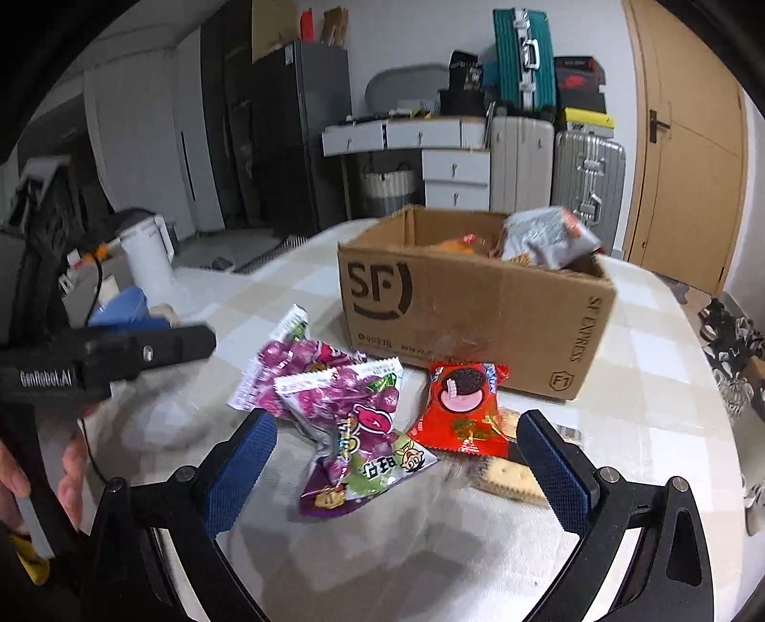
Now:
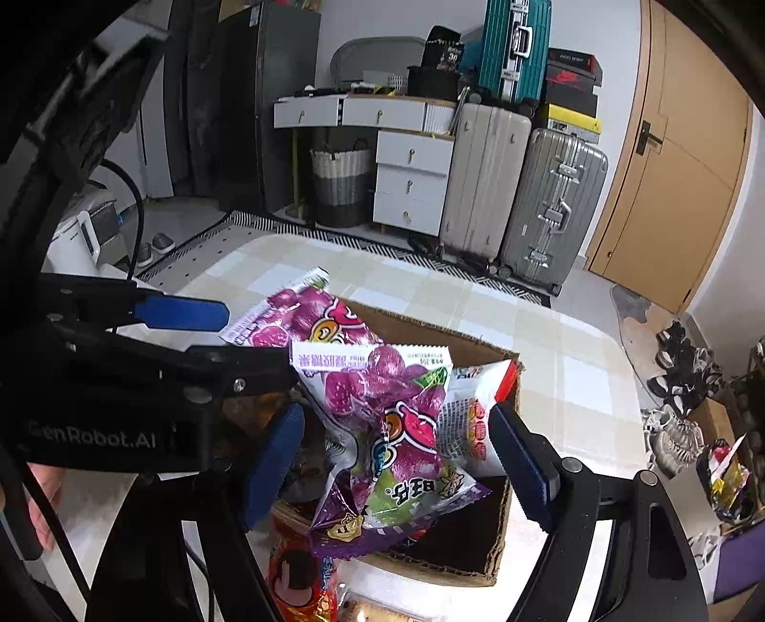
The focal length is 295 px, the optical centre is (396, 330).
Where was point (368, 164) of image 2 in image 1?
[415, 183]
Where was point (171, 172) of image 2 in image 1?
[222, 206]
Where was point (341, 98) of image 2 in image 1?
[383, 124]
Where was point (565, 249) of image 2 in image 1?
[602, 238]
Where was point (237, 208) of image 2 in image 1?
[293, 233]
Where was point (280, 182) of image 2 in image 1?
[333, 207]
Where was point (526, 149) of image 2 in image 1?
[553, 151]
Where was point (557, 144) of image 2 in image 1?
[578, 143]
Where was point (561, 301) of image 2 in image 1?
hidden
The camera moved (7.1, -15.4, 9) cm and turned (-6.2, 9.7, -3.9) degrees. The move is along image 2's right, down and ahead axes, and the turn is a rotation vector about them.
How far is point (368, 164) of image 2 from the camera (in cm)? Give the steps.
In image 1: (415, 183)
Lens distortion: too large to triangulate
Estimated depth ≈ 156.1 cm
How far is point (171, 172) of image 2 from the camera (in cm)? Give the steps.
In image 1: (222, 206)
Lens distortion: too large to triangulate
Estimated depth ≈ 194.5 cm
